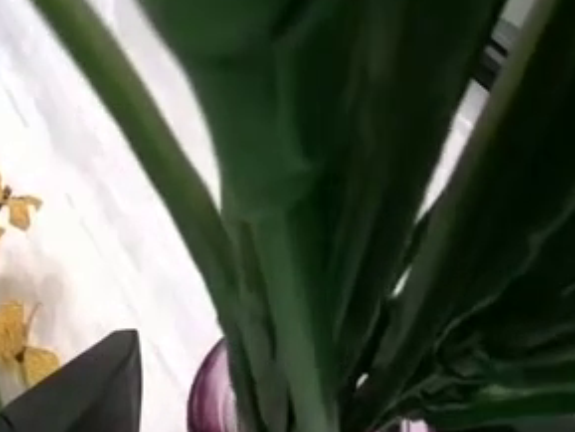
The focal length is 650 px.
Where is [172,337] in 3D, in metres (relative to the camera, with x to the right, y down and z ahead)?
(-0.046, 0.048, 0.250)

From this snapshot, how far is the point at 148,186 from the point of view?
303 millimetres

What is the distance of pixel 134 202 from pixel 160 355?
82mm

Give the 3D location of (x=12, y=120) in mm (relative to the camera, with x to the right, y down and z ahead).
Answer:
(-141, -49, 320)

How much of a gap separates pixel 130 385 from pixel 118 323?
16.7cm

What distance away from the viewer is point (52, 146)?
313 mm

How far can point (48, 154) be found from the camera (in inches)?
12.14

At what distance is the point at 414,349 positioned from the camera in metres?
0.07

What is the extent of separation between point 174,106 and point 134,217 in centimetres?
7.6

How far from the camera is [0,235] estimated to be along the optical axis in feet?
0.82

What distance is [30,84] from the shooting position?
1.117ft

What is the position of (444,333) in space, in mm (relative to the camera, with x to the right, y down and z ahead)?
(16, 12, 68)

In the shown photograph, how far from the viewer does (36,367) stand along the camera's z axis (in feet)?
0.69

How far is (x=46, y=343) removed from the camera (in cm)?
24.1

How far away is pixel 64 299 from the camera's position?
25.5cm
